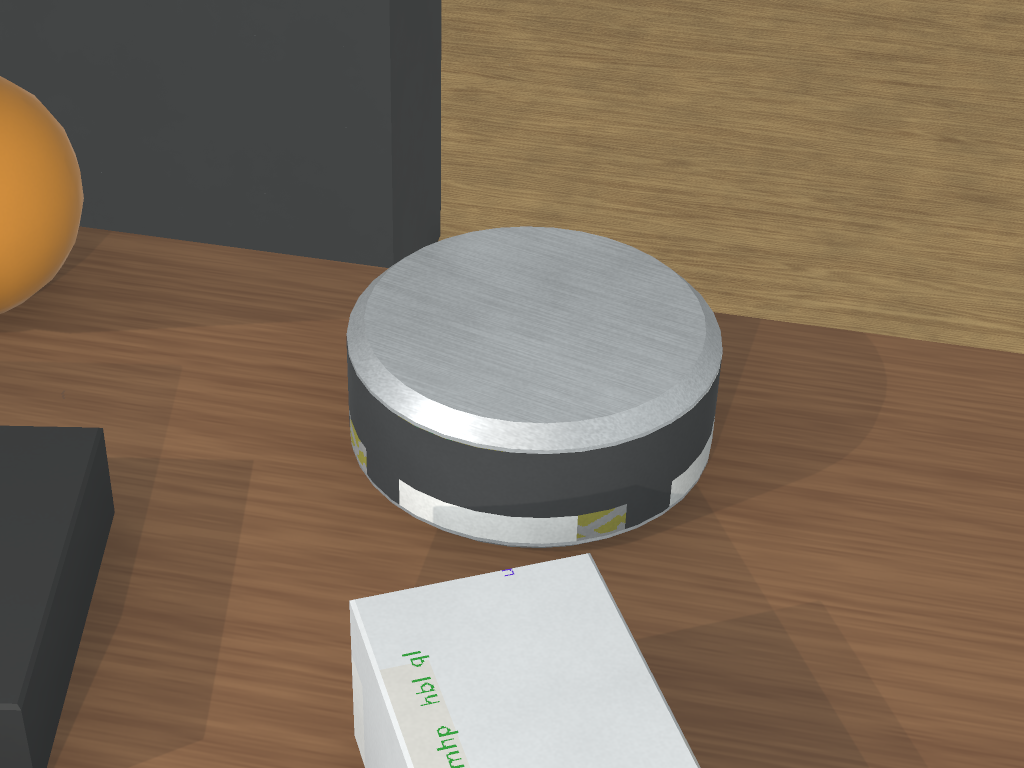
Of the can @ (532, 386) and pixel (548, 589), the camera is farther from the can @ (532, 386).
Looking at pixel (501, 264) and pixel (352, 244), the camera sits closer to pixel (501, 264).
The camera is separated from pixel (413, 589) by 0.332 m.
